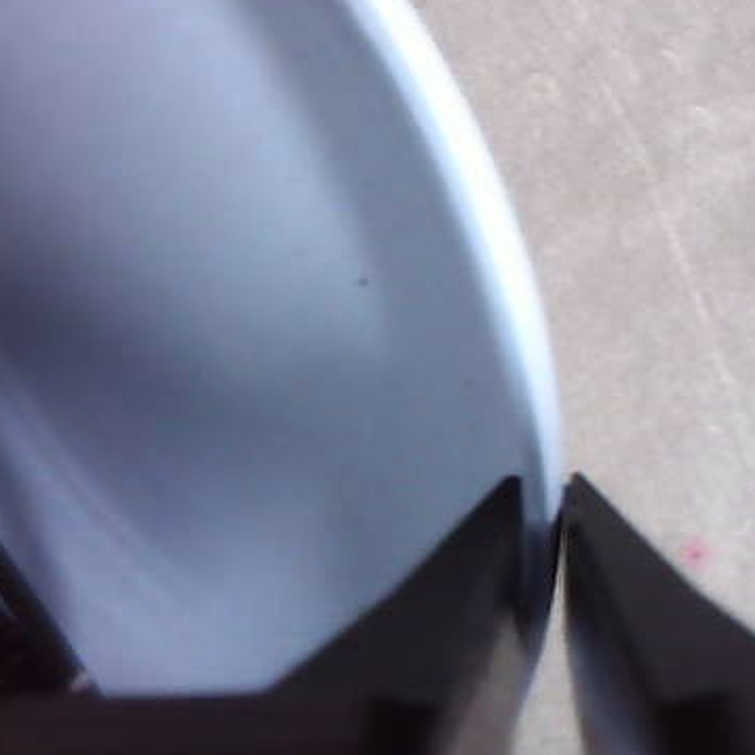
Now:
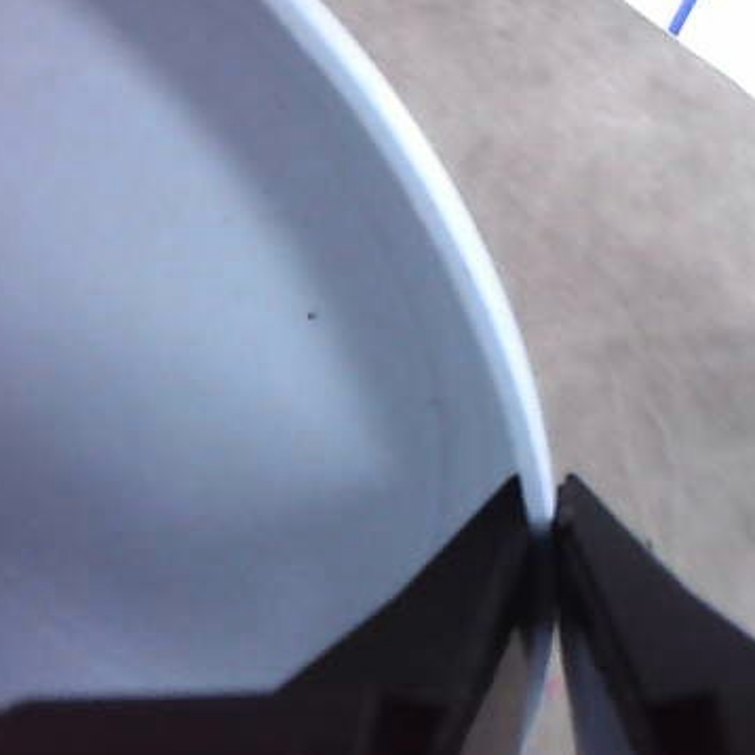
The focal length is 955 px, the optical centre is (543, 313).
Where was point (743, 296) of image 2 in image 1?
out of view
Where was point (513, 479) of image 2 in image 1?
on the gripper
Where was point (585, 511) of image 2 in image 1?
on the gripper
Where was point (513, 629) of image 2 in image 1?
on the gripper
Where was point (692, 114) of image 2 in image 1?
out of view
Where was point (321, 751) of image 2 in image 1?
on the gripper
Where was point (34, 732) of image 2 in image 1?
on the gripper
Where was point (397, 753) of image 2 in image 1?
on the gripper
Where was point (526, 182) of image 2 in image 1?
out of view
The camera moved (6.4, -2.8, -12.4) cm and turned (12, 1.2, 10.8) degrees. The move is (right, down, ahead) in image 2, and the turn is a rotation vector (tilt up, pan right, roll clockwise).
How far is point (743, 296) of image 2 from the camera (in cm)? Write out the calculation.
In image 1: out of view, so can't triangulate
Depth by eye ≈ 61.7 cm
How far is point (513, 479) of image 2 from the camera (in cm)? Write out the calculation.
In image 1: it moves with the camera, so can't triangulate
Depth by eye ≈ 12.7 cm
